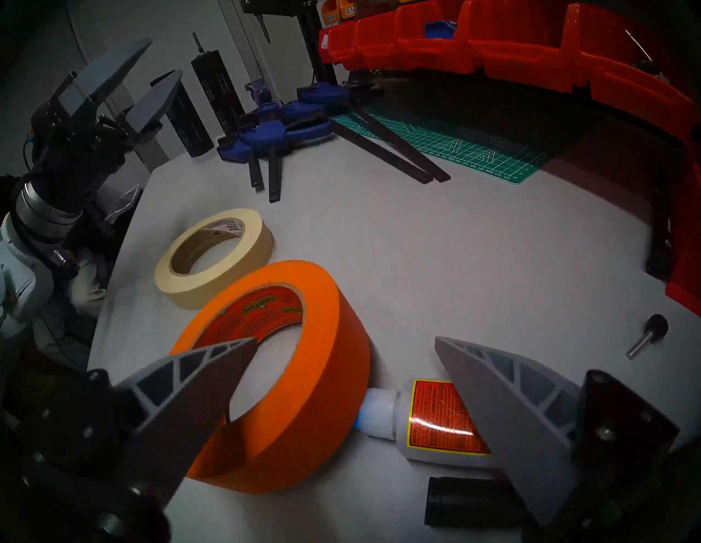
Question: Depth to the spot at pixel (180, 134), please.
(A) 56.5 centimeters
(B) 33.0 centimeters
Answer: A

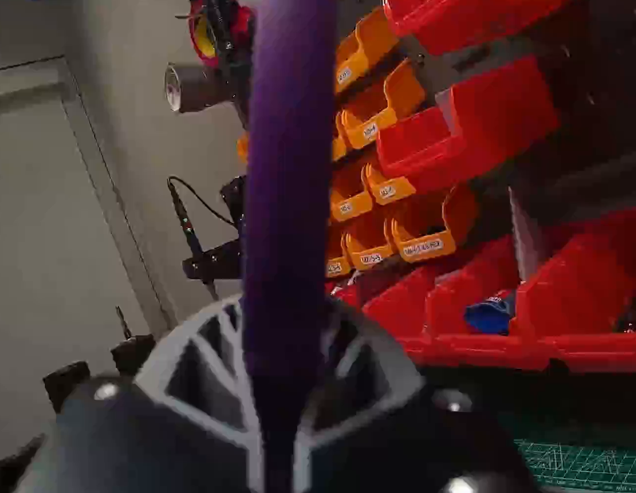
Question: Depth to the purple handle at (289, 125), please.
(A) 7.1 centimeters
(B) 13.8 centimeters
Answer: A

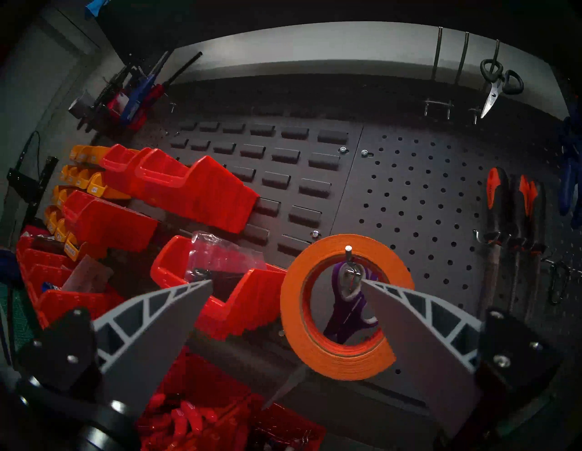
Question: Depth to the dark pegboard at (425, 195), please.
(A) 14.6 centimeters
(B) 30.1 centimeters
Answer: B

